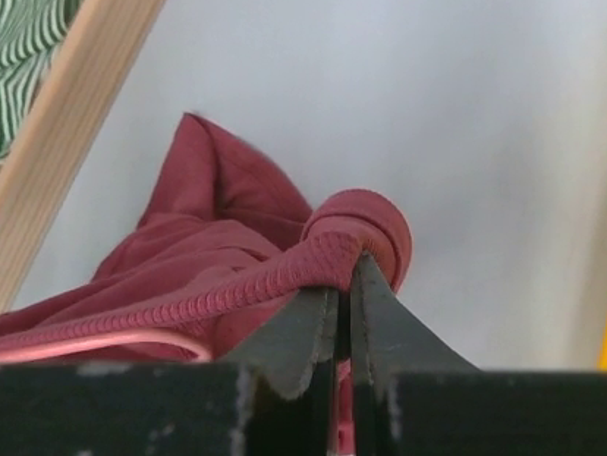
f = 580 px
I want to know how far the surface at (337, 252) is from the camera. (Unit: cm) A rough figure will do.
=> 13 cm
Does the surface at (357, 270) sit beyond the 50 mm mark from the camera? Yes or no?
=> Yes
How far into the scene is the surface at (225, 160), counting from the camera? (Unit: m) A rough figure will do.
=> 0.40 m
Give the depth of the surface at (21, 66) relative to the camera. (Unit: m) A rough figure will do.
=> 0.50 m
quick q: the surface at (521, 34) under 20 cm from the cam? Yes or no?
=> No
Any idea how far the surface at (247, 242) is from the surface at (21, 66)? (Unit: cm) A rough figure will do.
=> 31 cm
